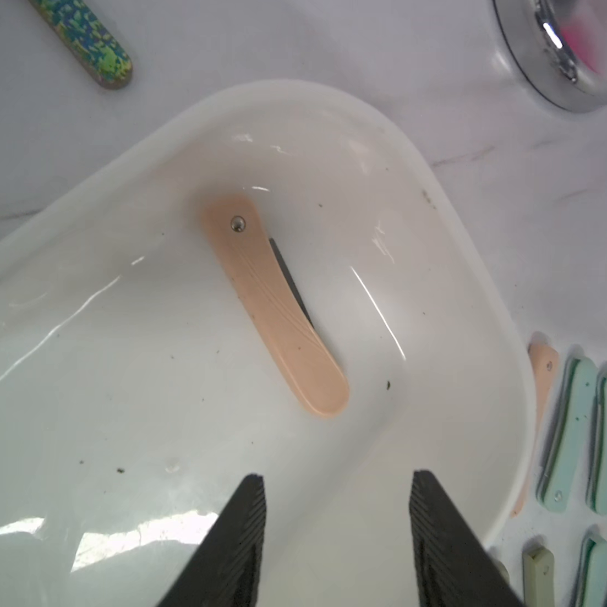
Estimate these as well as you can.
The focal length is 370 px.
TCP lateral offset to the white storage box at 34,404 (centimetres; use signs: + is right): -9.7
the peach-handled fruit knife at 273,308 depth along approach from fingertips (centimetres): 7.0
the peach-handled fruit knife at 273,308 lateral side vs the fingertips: left
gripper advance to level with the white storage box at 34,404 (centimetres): 3.1
